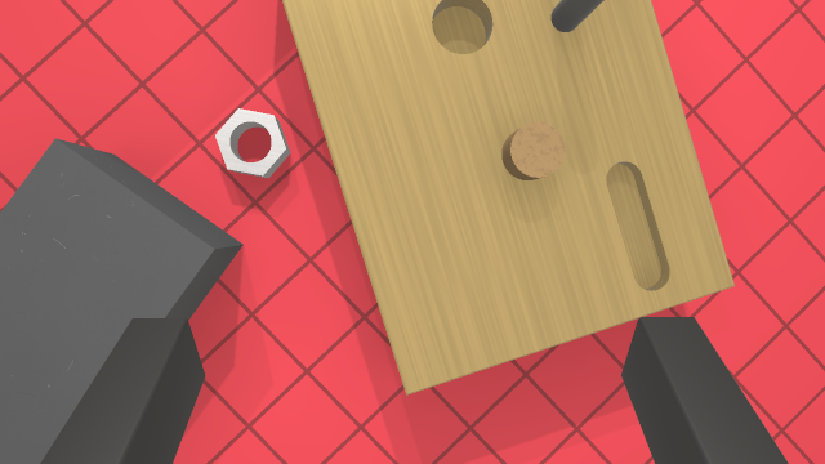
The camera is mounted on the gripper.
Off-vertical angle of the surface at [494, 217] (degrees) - 90°
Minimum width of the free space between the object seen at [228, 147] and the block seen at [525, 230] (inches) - 0.5 inches
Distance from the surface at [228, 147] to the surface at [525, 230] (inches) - 3.7 inches
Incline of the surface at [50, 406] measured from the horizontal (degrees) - 0°
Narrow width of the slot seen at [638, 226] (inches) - 0.4 inches
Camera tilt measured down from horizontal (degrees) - 86°
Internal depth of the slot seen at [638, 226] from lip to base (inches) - 0.2 inches
